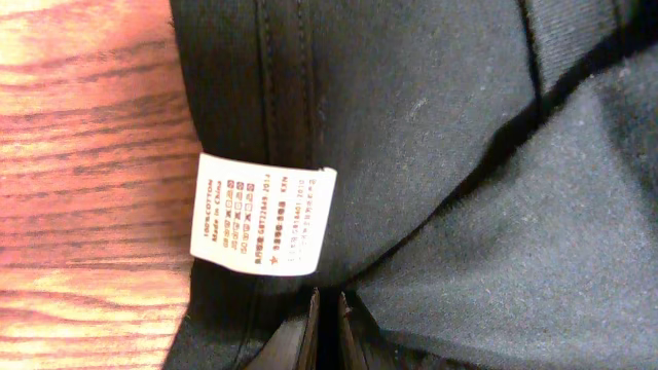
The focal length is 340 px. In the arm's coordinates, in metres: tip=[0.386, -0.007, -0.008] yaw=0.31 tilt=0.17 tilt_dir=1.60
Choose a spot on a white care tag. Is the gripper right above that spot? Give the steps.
White care tag: at (261, 204)
Where the gripper would land: (326, 303)
Gap right in the image ~ -0.015 m
Gap up in the image ~ 0.034 m
Image right, in the arm's axes = (cos(yaw), sin(yaw)) = (cos(0.31), sin(0.31)) = (0.952, 0.305)
Image up, in the arm's axes = (-sin(yaw), cos(yaw)) = (-0.305, 0.952)
Move = gap right * image right + gap up * image up = -0.015 * (0.952, 0.305) + 0.034 * (-0.305, 0.952) = (-0.025, 0.028) m
Target = tip + move = (0.386, -0.007) + (-0.025, 0.028) = (0.361, 0.021) m
Length of the move = sqrt((-0.025)**2 + 0.028**2) = 0.038 m
Lined up (within 0.02 m)? 0.038 >= 0.02, so no
